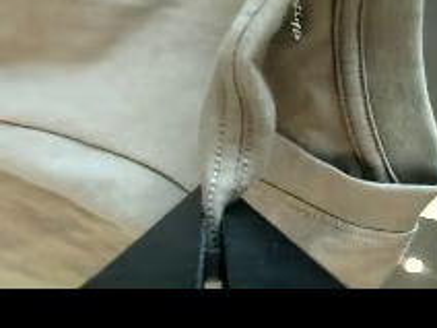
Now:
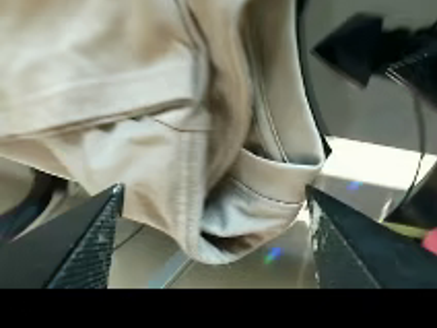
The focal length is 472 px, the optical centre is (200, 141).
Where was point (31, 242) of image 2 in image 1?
on the gripper
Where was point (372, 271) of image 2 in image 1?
on the gripper
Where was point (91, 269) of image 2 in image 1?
on the gripper
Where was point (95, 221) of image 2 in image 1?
on the gripper
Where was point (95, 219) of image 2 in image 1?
on the gripper
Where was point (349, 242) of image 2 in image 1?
on the gripper
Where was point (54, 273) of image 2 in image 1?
on the gripper
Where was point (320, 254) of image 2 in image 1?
on the gripper
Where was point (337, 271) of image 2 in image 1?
on the gripper
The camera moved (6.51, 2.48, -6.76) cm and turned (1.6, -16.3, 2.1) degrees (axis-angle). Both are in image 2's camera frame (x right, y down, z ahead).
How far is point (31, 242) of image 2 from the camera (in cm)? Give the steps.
Match in image 1: it moves with the camera, so can't triangulate
Depth ≈ 11.8 cm
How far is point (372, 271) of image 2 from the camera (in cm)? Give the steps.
Match in image 1: it moves with the camera, so can't triangulate
Depth ≈ 11.4 cm
